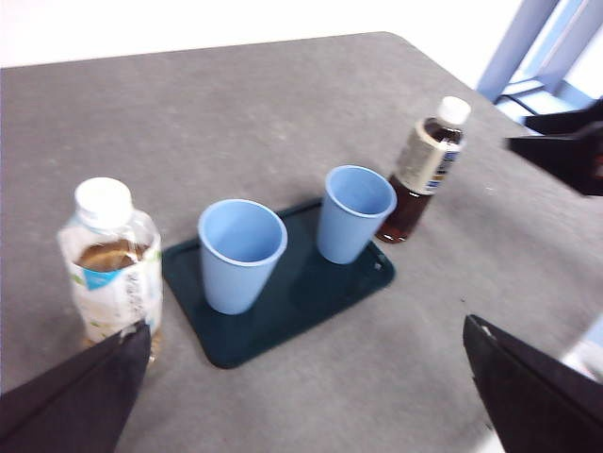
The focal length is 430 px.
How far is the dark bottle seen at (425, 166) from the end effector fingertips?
Distance is 17.2in.
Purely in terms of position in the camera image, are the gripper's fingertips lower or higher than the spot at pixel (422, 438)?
The gripper's fingertips are higher in the camera image.
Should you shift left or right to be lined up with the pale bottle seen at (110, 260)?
I'd say left.
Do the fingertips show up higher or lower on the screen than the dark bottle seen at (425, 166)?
In the shot, the fingertips appear lower than the dark bottle seen at (425, 166).
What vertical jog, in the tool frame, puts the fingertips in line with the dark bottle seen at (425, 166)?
Shift 1.7in down.
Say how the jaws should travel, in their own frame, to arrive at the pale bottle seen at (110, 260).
Go 5.3in left, 2.1in down and 6.3in forward.
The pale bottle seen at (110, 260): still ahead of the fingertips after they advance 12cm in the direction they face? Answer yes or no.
yes
